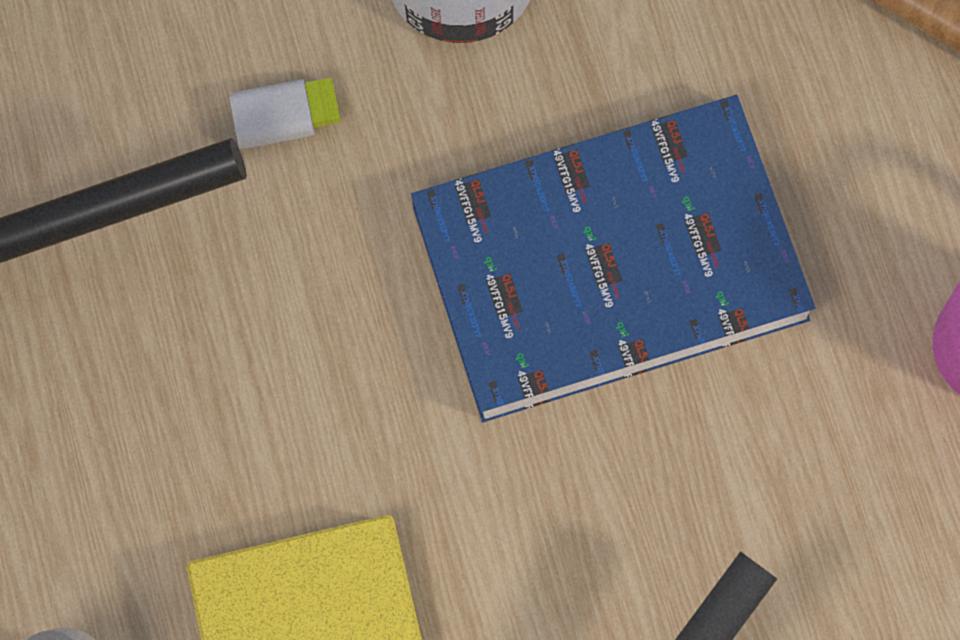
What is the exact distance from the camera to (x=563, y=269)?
122.2 cm

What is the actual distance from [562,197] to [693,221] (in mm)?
68

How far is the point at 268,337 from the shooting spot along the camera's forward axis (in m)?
1.24

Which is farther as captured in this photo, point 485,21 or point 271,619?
point 485,21

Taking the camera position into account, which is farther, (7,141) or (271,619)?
(7,141)

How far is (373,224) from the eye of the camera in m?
1.26

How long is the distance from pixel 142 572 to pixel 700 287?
1.041 feet

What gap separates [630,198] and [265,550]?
259mm

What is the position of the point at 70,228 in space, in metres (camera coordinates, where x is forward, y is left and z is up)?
(1.201, 0.205, 0.046)

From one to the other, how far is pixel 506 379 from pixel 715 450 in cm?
11.4

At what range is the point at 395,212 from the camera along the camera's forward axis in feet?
4.12

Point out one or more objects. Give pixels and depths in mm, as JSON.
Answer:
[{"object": "plug", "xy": [283, 111], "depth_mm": 1256}]

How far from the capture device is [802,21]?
1282 mm

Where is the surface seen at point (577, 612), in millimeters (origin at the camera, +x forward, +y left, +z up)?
(1199, -49, -147)

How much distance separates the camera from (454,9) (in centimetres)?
123.2

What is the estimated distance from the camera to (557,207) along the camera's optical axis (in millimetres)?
1231

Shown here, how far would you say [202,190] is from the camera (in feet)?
3.92

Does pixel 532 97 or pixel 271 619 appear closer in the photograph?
pixel 271 619
